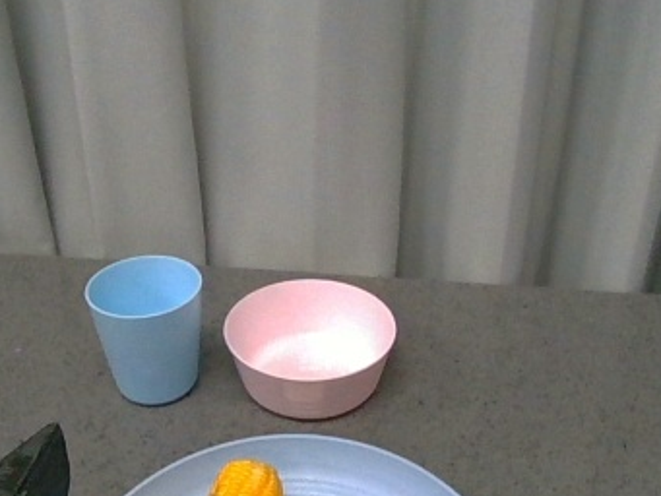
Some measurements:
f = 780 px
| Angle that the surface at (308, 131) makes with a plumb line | 3 degrees |
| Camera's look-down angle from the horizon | 29 degrees |
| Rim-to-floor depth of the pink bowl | 43 millimeters |
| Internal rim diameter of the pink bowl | 110 millimeters |
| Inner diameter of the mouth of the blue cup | 71 millimeters |
